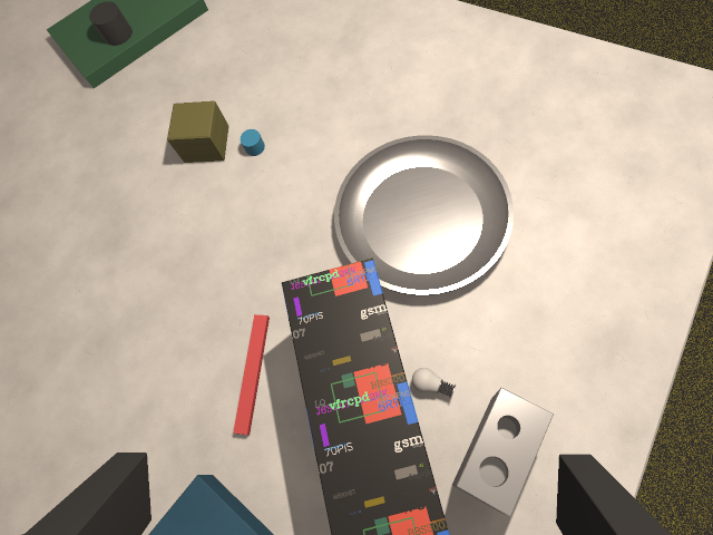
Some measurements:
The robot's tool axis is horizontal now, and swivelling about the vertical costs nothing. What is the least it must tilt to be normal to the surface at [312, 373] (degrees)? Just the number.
90
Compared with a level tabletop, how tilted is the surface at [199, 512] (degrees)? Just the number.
0
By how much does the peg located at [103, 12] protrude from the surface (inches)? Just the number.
1.2
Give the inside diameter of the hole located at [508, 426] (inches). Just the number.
0.6
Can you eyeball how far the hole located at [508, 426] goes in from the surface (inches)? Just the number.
0.7
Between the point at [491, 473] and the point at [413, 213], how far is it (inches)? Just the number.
9.1
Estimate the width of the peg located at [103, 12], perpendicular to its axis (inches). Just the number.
1.3
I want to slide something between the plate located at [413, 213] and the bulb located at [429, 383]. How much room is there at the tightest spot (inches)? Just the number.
2.3
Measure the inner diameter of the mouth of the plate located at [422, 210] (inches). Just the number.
5.9
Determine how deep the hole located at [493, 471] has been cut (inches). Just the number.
0.4
